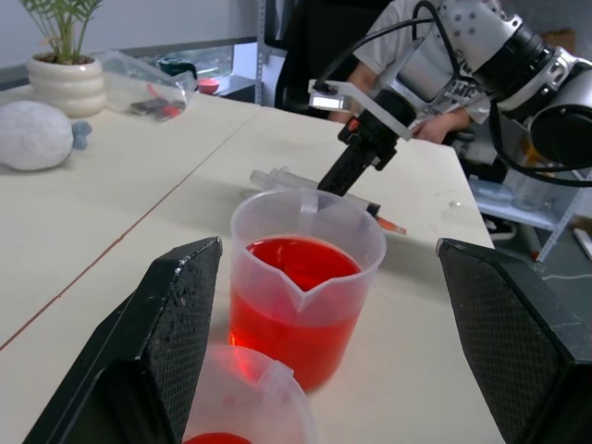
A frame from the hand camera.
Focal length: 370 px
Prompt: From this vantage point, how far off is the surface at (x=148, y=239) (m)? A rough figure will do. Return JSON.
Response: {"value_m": 0.34}

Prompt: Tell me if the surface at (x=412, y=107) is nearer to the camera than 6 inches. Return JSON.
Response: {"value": false}

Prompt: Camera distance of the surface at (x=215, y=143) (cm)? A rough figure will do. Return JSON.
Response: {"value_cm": 55}

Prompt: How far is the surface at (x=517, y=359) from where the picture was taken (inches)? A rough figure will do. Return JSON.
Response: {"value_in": 3}

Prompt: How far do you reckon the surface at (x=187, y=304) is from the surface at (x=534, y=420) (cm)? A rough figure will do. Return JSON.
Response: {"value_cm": 7}

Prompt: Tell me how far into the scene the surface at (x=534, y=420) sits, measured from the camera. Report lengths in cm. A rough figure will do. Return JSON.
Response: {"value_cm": 6}

